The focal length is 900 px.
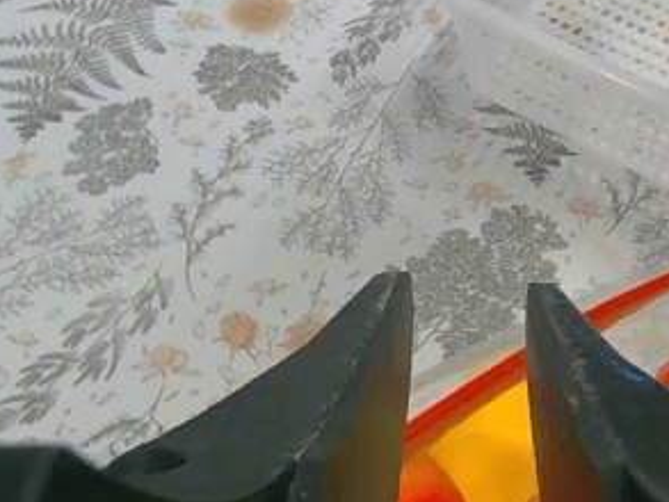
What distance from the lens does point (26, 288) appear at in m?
0.49

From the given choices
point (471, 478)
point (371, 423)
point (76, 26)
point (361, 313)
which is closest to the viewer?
point (371, 423)

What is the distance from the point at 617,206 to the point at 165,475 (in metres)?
0.49

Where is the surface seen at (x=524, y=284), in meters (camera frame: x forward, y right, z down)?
(0.495, 0.107, 0.019)

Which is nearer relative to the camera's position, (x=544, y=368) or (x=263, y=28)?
(x=544, y=368)

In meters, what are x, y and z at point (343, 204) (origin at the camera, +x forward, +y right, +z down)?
(0.524, 0.007, -0.027)

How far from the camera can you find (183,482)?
7.1cm

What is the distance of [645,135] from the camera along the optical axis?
1.593ft

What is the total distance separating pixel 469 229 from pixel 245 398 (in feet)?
1.41

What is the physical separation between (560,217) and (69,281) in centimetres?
27.4

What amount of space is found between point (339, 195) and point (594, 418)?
44.6 centimetres

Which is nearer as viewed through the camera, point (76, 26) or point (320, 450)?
point (320, 450)

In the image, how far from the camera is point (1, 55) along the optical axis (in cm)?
58.0

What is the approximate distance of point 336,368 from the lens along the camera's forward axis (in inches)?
4.03

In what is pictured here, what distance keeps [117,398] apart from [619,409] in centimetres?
39.9

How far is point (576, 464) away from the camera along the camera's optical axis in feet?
0.26

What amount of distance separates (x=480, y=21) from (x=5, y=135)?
28.2 centimetres

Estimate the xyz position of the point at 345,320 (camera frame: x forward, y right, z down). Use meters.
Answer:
(0.120, 0.002, 0.009)

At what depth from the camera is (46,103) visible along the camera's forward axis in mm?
560

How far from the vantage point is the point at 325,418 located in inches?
3.45

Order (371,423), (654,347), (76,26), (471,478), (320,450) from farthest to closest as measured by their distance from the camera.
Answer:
1. (76,26)
2. (654,347)
3. (471,478)
4. (371,423)
5. (320,450)

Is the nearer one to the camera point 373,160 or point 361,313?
point 361,313

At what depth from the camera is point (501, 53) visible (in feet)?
1.65
